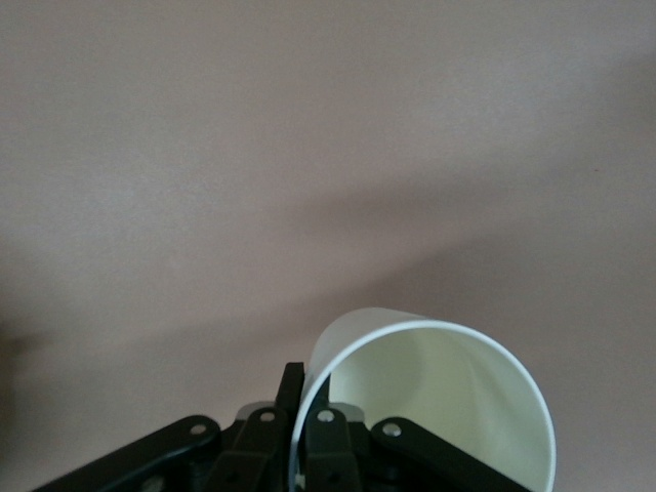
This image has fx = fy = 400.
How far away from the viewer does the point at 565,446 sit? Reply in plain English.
34.6 cm, roughly.

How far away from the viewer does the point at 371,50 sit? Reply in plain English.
29.0 cm, roughly.

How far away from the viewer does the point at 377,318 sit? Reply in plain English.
15.4 cm, roughly.

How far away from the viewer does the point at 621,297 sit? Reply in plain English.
33.6 cm, roughly.

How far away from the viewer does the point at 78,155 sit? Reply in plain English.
27.6 cm, roughly.

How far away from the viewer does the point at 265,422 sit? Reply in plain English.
11.6 cm, roughly.

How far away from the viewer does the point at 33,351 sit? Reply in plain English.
28.7 cm or so.

